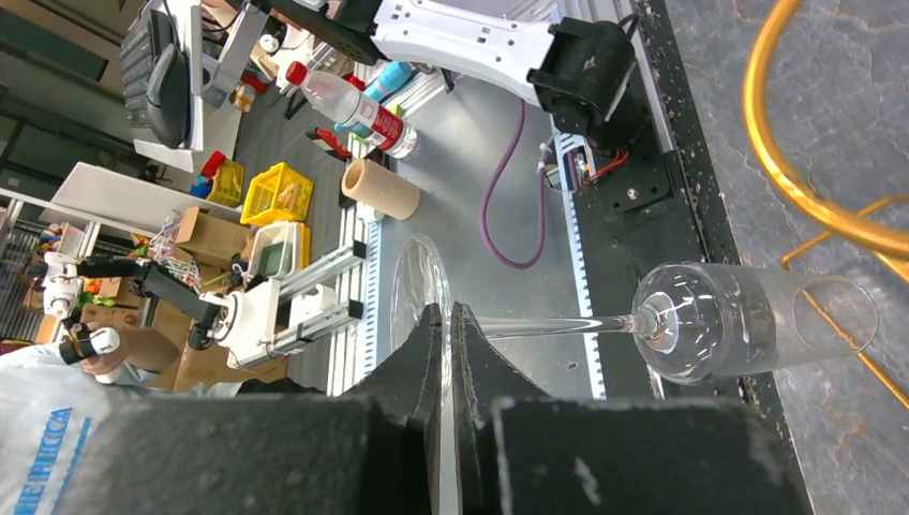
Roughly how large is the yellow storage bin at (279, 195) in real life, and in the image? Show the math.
True size ~ 37.3 cm
Opposite edges: (273, 223), (284, 164)
Size in the image = sqrt((284 - 273)**2 + (223 - 164)**2) = 60 px
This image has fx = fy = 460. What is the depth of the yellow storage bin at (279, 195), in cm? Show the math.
Distance = focal length * true size / size in the image = 460 * 37.3 / 60 = 286.0 cm
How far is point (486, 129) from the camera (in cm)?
68.2
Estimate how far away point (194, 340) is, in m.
0.877
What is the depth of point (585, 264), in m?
0.494
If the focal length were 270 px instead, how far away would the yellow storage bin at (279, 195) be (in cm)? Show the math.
Distance = focal length * true size / size in the image = 270 * 37.3 / 60 = 167.8 cm
